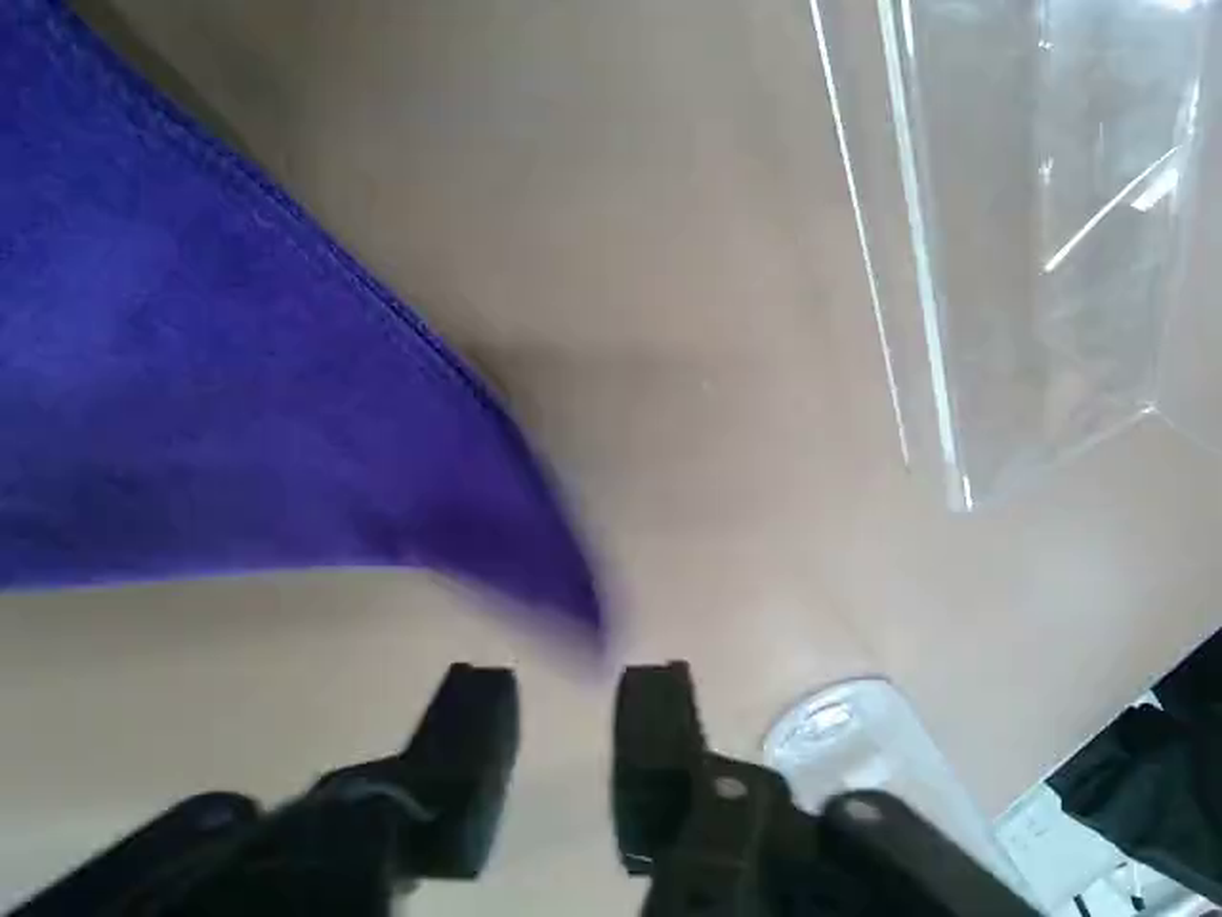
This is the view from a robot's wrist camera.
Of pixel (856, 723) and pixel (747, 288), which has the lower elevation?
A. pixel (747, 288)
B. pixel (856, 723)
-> A. pixel (747, 288)
